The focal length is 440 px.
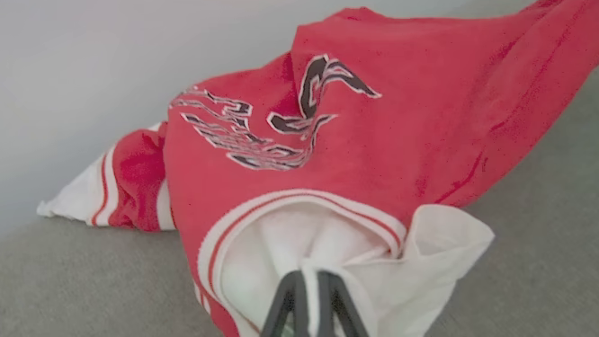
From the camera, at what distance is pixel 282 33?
1.533ft

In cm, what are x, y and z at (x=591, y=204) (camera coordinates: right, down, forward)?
(19.8, 2.4, 29.1)

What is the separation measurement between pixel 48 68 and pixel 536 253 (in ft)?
1.328

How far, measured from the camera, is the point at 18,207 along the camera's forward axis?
457 mm

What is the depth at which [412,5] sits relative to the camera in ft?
1.712

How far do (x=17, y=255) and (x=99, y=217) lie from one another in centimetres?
7.0

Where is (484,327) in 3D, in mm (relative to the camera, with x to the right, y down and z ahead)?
(107, 92, 244)

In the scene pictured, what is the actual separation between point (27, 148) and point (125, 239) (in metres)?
0.174

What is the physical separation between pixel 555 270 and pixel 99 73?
0.396m

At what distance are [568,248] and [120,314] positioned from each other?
0.960 feet

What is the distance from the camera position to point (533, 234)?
0.920 feet

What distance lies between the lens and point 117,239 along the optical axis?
0.329 m

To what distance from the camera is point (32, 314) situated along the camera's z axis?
0.978ft

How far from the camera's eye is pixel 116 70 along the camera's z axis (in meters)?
0.416

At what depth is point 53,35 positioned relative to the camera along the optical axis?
374mm

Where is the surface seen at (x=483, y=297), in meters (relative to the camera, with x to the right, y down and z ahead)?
(0.111, 0.077, 0.257)

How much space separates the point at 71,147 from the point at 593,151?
0.457 m

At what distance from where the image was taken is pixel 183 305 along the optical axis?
28.3 cm
